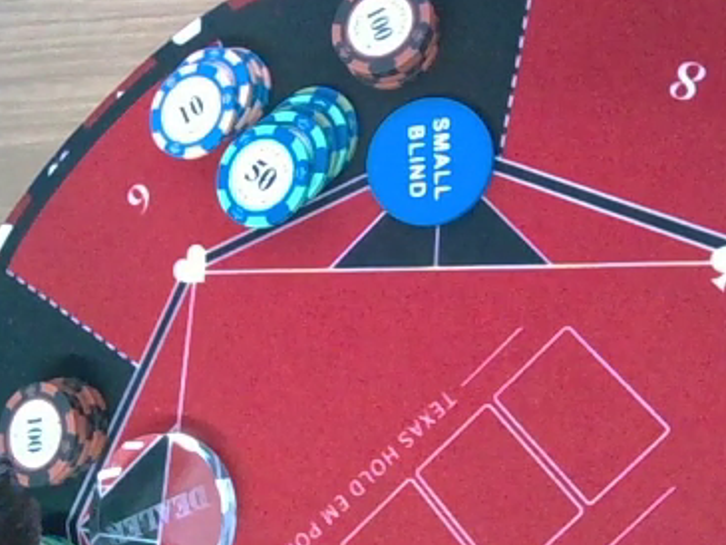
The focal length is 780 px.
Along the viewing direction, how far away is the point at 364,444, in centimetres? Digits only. 27.8
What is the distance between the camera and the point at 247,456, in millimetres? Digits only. 296
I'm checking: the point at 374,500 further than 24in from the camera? No.
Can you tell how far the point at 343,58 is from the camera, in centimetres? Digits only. 29.3
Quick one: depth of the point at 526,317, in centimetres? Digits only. 26.3
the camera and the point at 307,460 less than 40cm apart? Yes.
